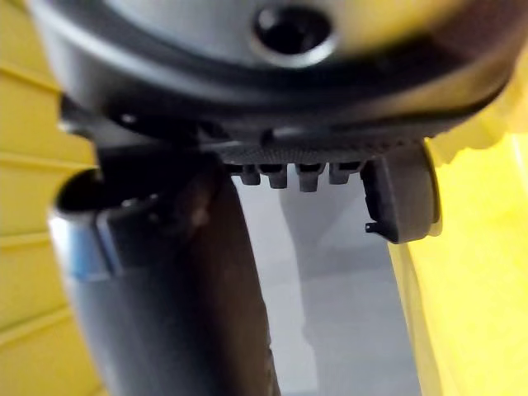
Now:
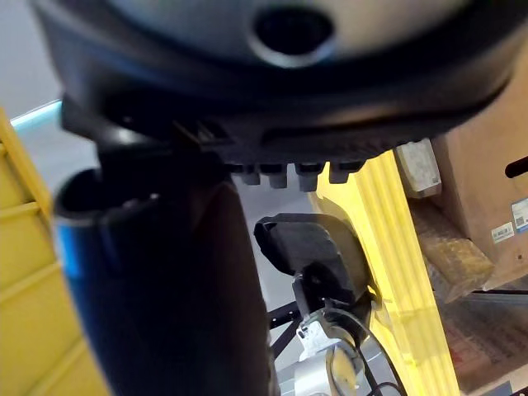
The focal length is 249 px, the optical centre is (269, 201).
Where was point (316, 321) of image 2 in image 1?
out of view
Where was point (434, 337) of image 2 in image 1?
out of view
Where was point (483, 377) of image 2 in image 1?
out of view
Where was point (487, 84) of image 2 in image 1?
on the gripper
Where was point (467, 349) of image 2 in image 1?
out of view
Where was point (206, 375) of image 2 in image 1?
on the gripper
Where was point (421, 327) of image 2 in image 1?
out of view
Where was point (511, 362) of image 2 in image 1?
out of view
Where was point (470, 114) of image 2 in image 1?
on the gripper
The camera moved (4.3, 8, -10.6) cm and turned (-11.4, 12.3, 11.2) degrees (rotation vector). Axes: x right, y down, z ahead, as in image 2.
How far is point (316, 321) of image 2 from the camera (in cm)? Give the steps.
Match in image 1: out of view, so can't triangulate
Depth by eye ≈ 32.2 cm
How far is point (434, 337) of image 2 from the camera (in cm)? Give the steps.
Match in image 1: out of view, so can't triangulate
Depth by eye ≈ 30.6 cm
